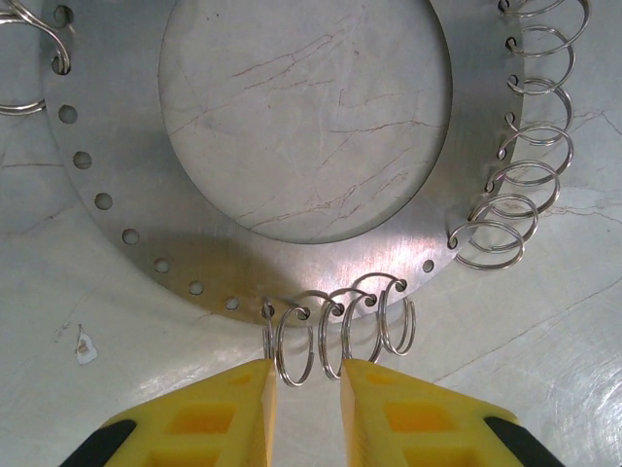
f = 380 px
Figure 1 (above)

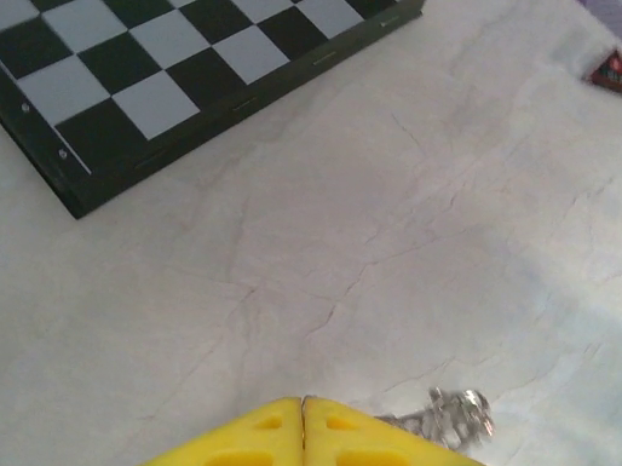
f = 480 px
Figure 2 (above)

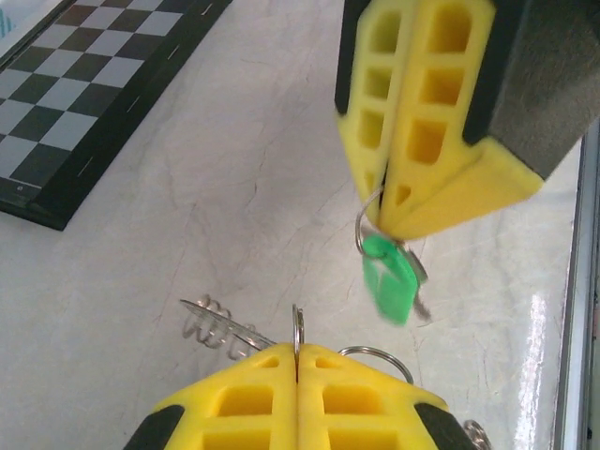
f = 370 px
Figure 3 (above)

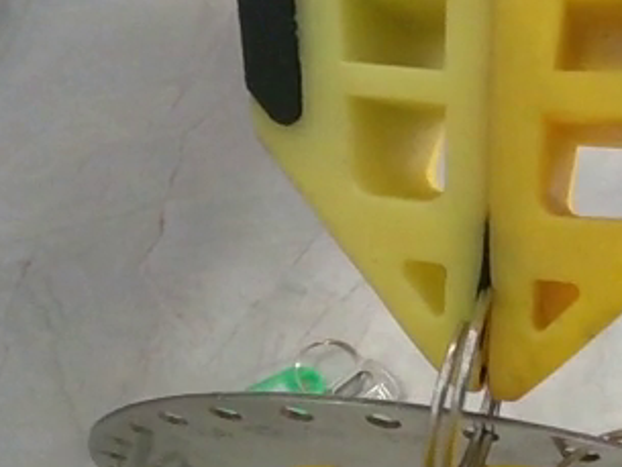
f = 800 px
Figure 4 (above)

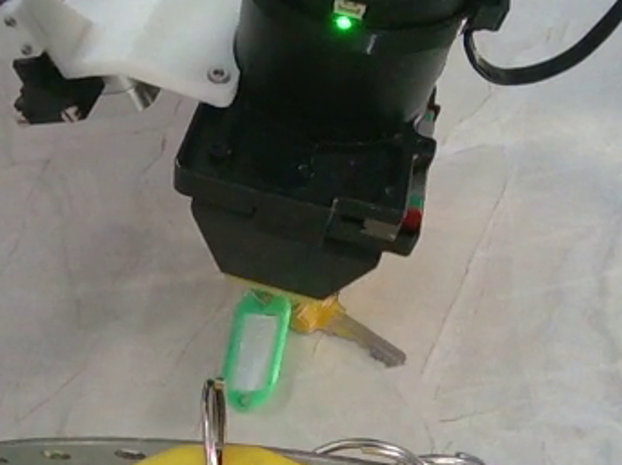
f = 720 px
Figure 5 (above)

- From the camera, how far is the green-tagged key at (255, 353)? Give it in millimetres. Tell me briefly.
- About 256 millimeters.
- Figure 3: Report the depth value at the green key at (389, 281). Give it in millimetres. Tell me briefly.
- It's 115 millimeters away.
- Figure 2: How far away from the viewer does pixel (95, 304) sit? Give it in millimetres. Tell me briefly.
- It's roughly 285 millimeters from the lens.
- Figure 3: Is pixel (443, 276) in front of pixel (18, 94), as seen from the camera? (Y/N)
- Y
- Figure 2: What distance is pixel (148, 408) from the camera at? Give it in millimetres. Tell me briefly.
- Estimated at 268 millimeters.
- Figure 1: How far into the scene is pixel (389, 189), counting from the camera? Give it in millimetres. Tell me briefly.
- Maybe 123 millimeters.
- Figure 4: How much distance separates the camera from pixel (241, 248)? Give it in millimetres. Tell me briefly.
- Looks like 317 millimeters.
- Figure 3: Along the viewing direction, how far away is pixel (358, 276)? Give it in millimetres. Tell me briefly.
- It's roughly 261 millimeters from the lens.
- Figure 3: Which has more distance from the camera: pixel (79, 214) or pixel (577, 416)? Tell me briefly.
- My answer is pixel (79, 214).
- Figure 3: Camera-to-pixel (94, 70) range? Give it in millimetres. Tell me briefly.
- 366 millimeters or so.
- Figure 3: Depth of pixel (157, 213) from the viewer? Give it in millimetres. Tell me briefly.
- Its depth is about 316 millimeters.
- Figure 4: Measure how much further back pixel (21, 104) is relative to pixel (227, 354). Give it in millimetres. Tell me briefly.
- Approximately 88 millimeters.
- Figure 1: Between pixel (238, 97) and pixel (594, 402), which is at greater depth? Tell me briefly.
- Pixel (594, 402) is further away.
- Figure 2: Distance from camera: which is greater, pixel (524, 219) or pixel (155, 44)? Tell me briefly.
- Farther: pixel (524, 219)
